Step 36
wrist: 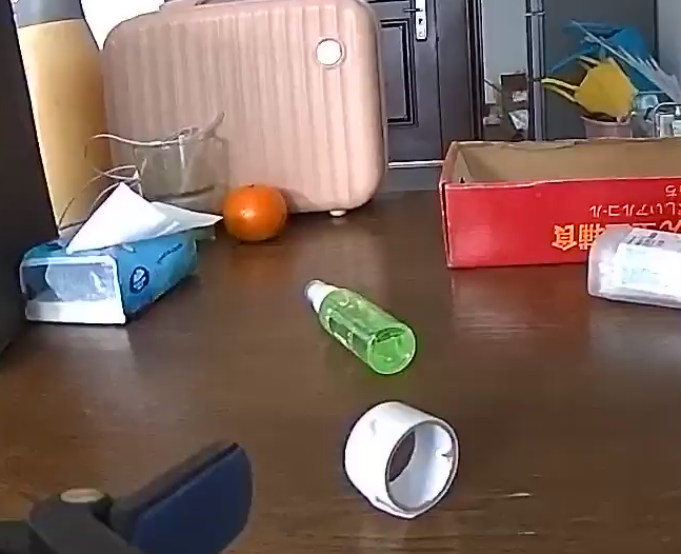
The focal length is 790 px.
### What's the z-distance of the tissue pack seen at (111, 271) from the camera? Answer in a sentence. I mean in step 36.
It's about 0.585 m away.

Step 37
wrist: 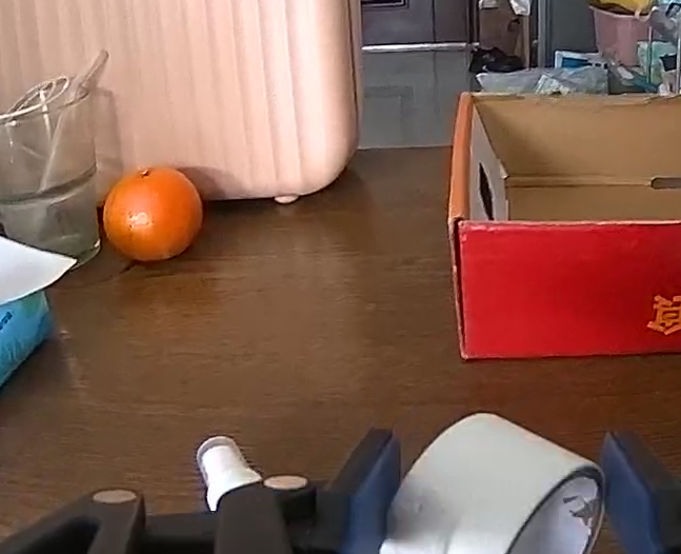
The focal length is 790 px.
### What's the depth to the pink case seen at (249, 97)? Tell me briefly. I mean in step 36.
0.815 m, roughly.

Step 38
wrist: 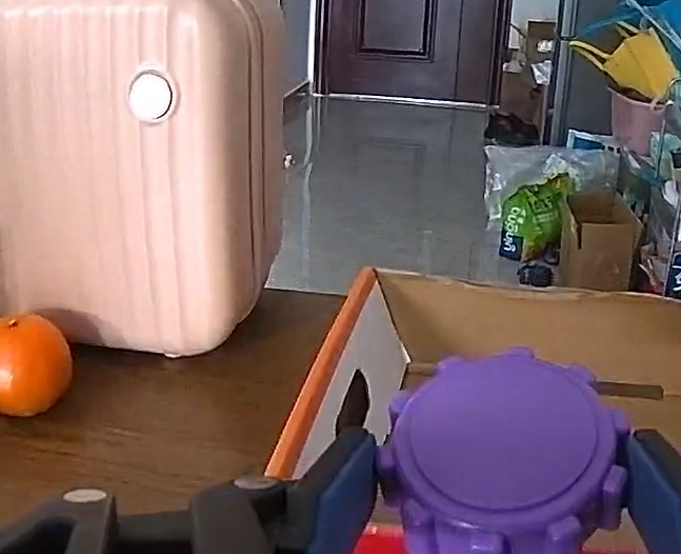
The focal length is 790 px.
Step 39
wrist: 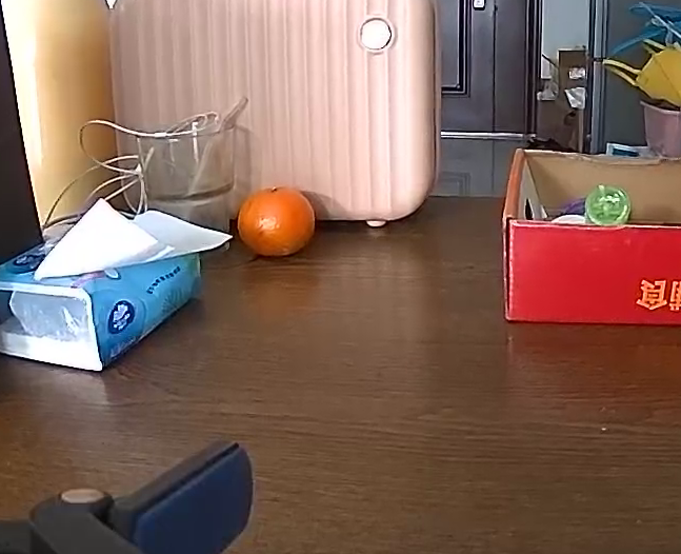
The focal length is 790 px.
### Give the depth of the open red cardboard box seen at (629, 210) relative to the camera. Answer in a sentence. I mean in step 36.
It's roughly 0.603 m from the lens.

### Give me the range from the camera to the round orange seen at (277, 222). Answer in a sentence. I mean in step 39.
I'd say 0.646 m.

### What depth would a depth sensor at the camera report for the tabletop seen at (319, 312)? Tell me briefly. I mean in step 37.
0.423 m or so.

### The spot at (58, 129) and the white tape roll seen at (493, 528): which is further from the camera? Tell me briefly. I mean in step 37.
the spot at (58, 129)

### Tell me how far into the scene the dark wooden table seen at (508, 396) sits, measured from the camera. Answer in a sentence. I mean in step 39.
Its depth is about 0.427 m.

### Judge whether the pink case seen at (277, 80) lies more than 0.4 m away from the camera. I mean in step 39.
Yep

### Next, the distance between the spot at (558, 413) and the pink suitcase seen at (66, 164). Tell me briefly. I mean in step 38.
~0.382 m

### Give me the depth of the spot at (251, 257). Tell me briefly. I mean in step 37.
Roughly 0.493 m.

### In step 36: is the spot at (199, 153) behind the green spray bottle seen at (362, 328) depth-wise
Yep

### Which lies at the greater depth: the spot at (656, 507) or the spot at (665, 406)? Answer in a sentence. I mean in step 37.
The spot at (665, 406) is further away.

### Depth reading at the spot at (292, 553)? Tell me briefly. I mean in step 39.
Around 0.316 m.

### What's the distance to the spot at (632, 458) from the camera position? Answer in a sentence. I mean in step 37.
The depth is 0.115 m.

